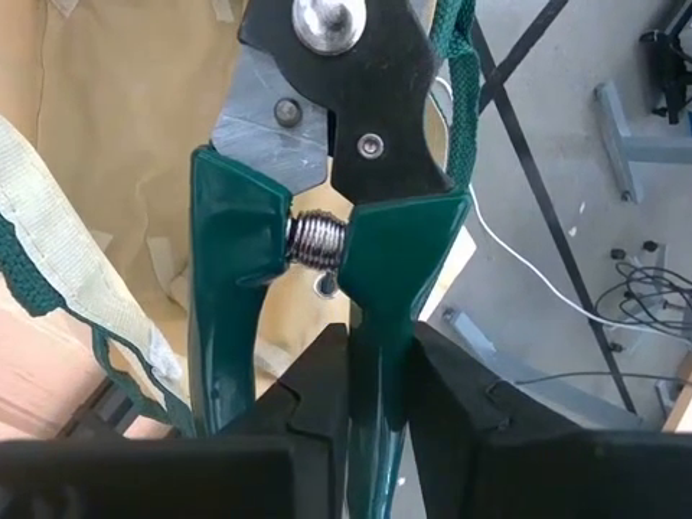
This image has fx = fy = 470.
Could you estimate how far the spot at pixel 364,281 is from the camera in mm? No need to be exact. Digits only.
91

Find the depth of the spot at pixel 606,286. I need it in mm. No need to be exact. Digits only.
2572

Quick one: the spot at pixel 473,446 or the spot at pixel 58,173, which is farther out from the camera?
spot at pixel 58,173

Give me the depth of the spot at pixel 676,46. I need it in mm. No need to be exact. Digits only.
2111

what depth is the spot at pixel 675,113 at
I need it in mm. No need to be exact. Digits only.
2352

